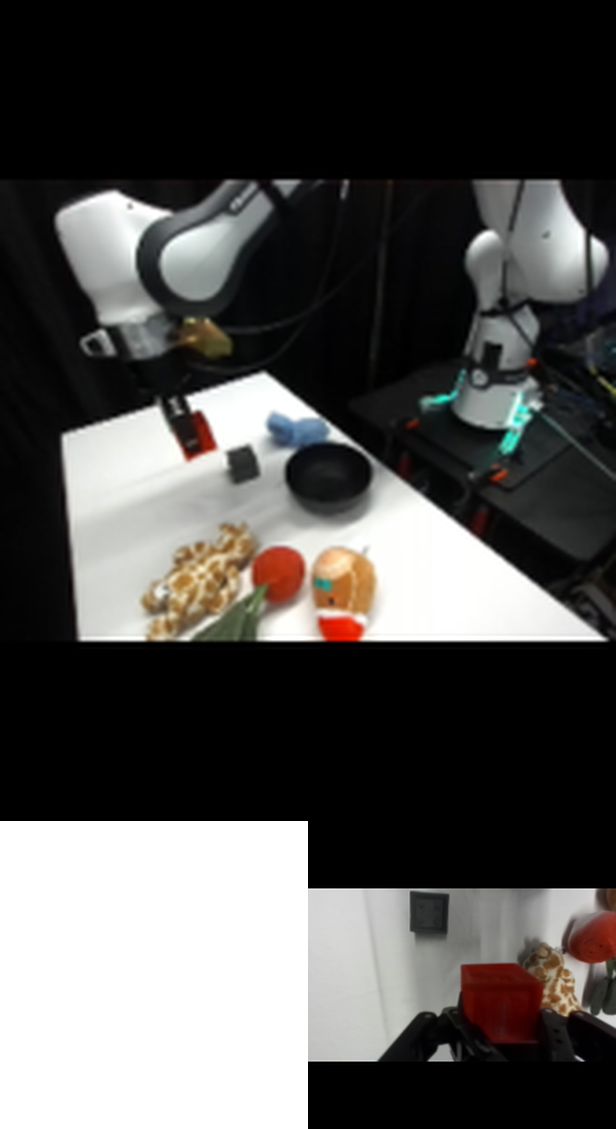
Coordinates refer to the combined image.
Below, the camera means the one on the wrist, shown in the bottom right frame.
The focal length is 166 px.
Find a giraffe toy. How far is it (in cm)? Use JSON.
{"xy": [553, 981], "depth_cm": 27.7}
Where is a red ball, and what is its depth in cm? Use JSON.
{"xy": [598, 937], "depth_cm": 24.8}
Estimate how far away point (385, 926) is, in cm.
29.0
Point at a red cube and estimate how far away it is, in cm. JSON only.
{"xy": [499, 1001], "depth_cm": 11.2}
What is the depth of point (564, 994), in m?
0.28
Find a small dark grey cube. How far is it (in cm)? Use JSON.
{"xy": [429, 912], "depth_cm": 24.3}
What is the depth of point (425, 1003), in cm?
32.7
